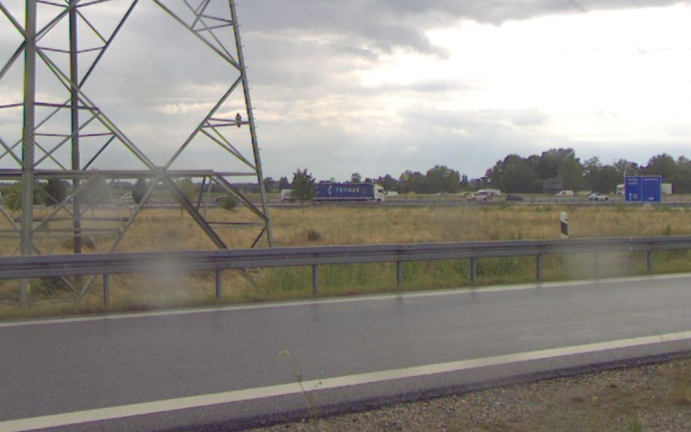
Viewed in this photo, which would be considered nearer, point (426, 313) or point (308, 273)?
point (426, 313)

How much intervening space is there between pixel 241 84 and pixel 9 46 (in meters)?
8.70

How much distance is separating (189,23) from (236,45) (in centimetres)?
230

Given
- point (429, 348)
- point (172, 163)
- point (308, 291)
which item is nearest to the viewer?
point (429, 348)

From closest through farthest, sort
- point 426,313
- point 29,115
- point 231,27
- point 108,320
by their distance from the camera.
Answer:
point 426,313
point 108,320
point 29,115
point 231,27

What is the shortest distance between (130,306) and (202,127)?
1705 cm

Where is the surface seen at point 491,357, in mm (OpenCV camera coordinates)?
(1256, 1202, 7953)

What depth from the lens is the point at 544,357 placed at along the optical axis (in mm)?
8331

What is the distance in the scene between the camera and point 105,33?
30.2 m

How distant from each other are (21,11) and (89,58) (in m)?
11.0

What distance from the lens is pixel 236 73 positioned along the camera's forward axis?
88.6ft

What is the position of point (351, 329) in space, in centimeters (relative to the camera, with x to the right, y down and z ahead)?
(3, 123, 979)

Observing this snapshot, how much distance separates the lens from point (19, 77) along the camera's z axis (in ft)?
64.7

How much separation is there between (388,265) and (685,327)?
994 cm

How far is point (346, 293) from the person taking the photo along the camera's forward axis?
1374cm

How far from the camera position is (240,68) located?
27.1 metres

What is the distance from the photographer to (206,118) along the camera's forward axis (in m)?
25.5

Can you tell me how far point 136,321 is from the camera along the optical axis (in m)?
12.1

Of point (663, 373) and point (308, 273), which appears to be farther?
point (308, 273)

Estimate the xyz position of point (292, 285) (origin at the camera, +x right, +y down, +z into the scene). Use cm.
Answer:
(-97, 118, 1514)

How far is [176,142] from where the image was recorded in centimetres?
2912

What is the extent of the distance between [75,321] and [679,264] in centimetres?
1511

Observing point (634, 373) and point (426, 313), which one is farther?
point (426, 313)
